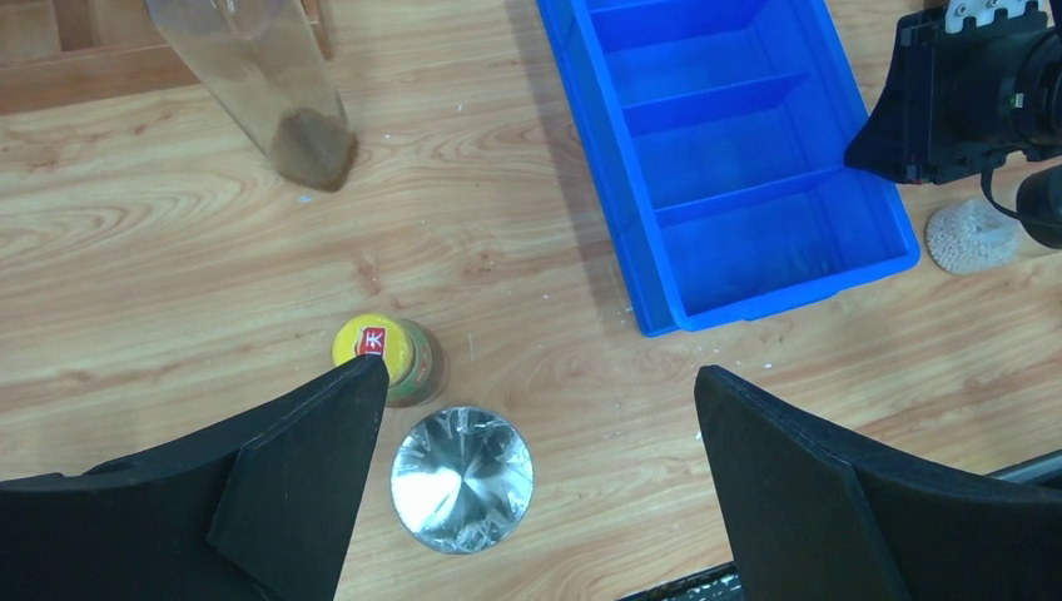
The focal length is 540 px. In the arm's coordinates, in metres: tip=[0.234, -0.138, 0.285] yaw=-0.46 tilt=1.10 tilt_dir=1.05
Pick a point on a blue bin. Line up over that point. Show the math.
Blue bin: at (716, 103)
Where the gripper would land: (494, 406)
Offset right in the image ≈ 0.169 m
Offset up in the image ≈ 0.245 m
Image right, in the arm's axes = (cos(yaw), sin(yaw)) = (cos(-0.46), sin(-0.46)) = (0.896, -0.444)
Image up, in the arm's axes = (-sin(yaw), cos(yaw)) = (0.444, 0.896)
Move = offset right · image right + offset up · image up = 0.169 · (0.896, -0.444) + 0.245 · (0.444, 0.896) = (0.260, 0.144) m
New position = tip + move = (0.234, -0.138) + (0.260, 0.144) = (0.494, 0.006) m
Length of the move = √(0.260² + 0.144²) = 0.297 m
Already lined up (within 0.02 m)? 0.297 ≥ 0.02, so no
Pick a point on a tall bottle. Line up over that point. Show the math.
Tall bottle: at (241, 40)
Where the gripper would land: (494, 406)
Offset right in the image ≈ -0.135 m
Offset up in the image ≈ 0.160 m
Image right, in the arm's axes = (cos(yaw), sin(yaw)) = (cos(-0.46), sin(-0.46)) = (0.896, -0.444)
Image up, in the arm's axes = (-sin(yaw), cos(yaw)) = (0.444, 0.896)
Move = offset right · image right + offset up · image up = -0.135 · (0.896, -0.444) + 0.160 · (0.444, 0.896) = (-0.050, 0.203) m
New position = tip + move = (0.234, -0.138) + (-0.050, 0.203) = (0.184, 0.065) m
Length of the move = √((-0.050)² + 0.203²) = 0.209 m
Already lined up (within 0.02 m)? 0.209 ≥ 0.02, so no
